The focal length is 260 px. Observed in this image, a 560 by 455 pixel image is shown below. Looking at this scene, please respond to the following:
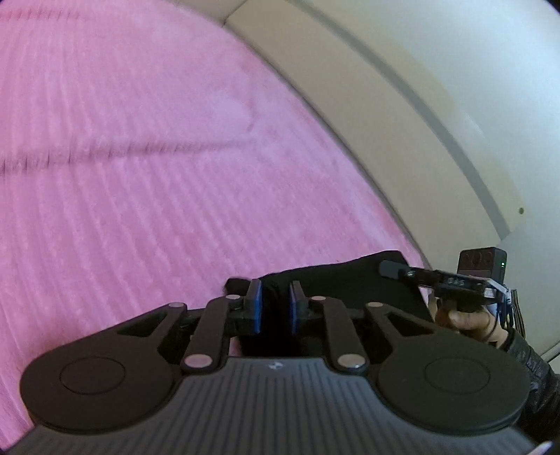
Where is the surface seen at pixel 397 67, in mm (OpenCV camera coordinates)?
(438, -597, 745)

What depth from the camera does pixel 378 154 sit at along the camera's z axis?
2.771 ft

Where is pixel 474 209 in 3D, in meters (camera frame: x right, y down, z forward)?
(0.690, -0.080, 0.725)

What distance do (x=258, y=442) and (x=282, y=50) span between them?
1176 mm

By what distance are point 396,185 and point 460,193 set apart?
9.46 inches

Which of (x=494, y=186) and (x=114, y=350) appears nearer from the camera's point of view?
(x=114, y=350)

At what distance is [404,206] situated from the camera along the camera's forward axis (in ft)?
2.753

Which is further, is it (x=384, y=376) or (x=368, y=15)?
(x=368, y=15)

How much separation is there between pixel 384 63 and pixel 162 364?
3.437 feet

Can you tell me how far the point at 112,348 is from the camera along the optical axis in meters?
0.062

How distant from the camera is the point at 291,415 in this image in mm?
48

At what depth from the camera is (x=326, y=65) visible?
84.9 cm

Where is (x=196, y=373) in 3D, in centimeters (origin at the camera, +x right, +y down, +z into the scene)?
(-2.1, 3.7, 6.0)

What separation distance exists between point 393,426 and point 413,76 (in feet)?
3.352

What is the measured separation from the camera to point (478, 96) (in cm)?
64.0

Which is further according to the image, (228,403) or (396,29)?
(396,29)

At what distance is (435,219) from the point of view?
31.44 inches

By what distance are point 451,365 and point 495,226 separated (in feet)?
3.180

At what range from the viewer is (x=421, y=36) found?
67.5 centimetres

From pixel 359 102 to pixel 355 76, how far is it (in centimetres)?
10.9

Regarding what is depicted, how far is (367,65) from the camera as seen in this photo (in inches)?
31.07
